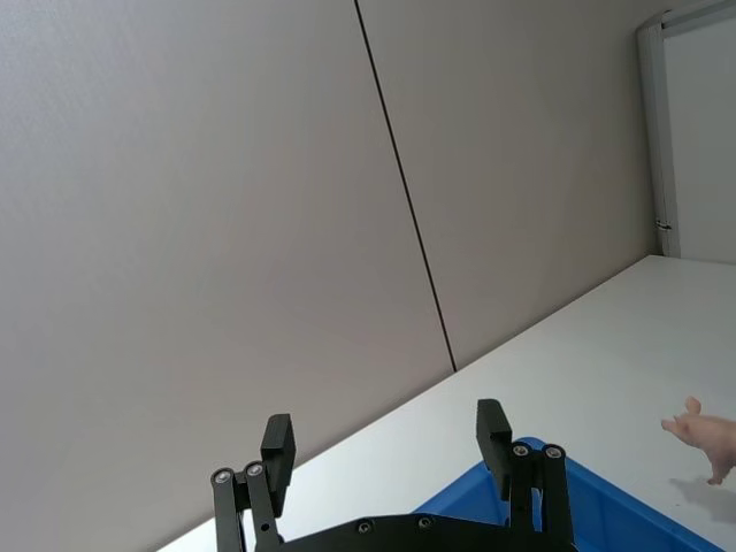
Pick the nearer of pixel [506, 478] and pixel [165, 47]. Tell me briefly.
Pixel [506, 478], by the look of it.
Range to pixel [347, 61] in cm? Tell me briefly.
Roughly 48.0 cm.
Now find how far pixel [165, 47] is from pixel [506, 478]. [cm] Tell me briefly.
Approximately 43.2 cm.
What's the as-the-crow-flies distance from pixel [347, 61] to pixel [97, 529] in cm? Tell me briefly.
Just about 52.4 cm.
So how far away from us is pixel [110, 330] in this picture in cm? Tell me briefly.
The depth is 41.0 cm.
Could you estimate how far pixel [55, 527] is from the camera in cm? Tell me briefly.
It's 40.6 cm away.
What's the depth to pixel [97, 529] in cm? Tell me briefly.
42.2 cm.
